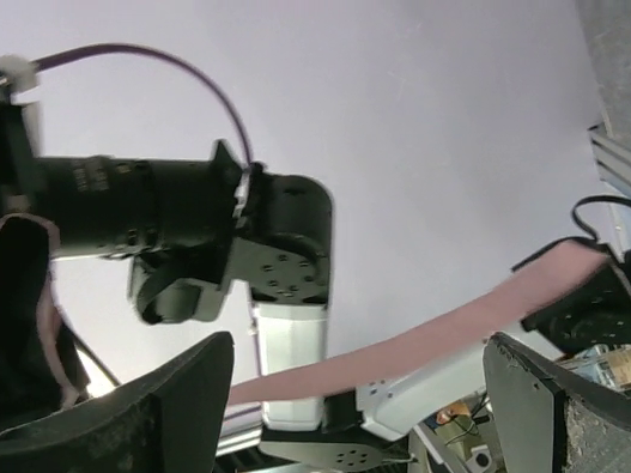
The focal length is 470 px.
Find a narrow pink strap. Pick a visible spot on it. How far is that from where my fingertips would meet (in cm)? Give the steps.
Where the fingertips would meet: at (357, 344), depth ≈ 14.9 cm
Narrow pink strap: at (570, 264), depth ≈ 36.0 cm
Forward = object depth - fingertip depth = 36.0 - 14.9 = 21.1 cm
Right of the fingertips ≈ 16.1 cm
Down from the fingertips ≈ -3.7 cm
Straight-line distance = √(forward² + right² + down²) = √(21.1² + 16.1² + (-3.7)²) = 26.8 cm
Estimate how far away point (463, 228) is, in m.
0.682
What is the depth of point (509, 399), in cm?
12.5
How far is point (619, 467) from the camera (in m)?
0.072
